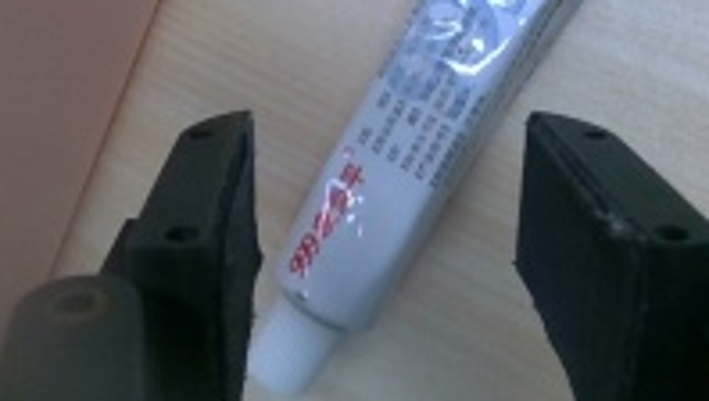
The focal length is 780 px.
Is the camera closer to pixel (5, 76) than to pixel (309, 166)? Yes or no?
Answer: Yes.
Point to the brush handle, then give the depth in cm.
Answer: I can't tell, because I don't see any brush handle.
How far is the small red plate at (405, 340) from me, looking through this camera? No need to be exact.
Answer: I'd need a view that shows the small red plate, and this one doesn't.
